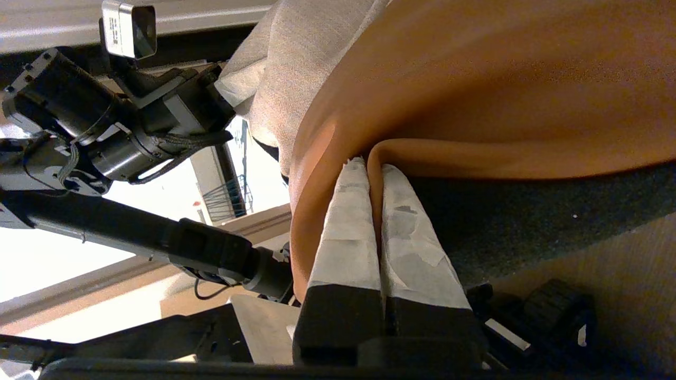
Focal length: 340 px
Depth of the point at (x=545, y=296) from the viewer? 58.8 centimeters
In the actual world, the point at (x=651, y=328) is how far from the point at (x=623, y=276)? 8.2 centimeters
What's the depth to the point at (x=623, y=276)? 52.6 centimeters
What distance is the point at (x=113, y=278) from the camera at? 126.8 centimeters
Distance from camera to the point at (x=657, y=307): does it exceed 120 centimeters? Yes or no? no
Checking: how far is the point at (x=95, y=322) from the point at (x=657, y=307)? 167.9 centimeters
Judge whether the point at (x=95, y=322) lies more than 50 centimeters away from the camera. Yes or no? yes
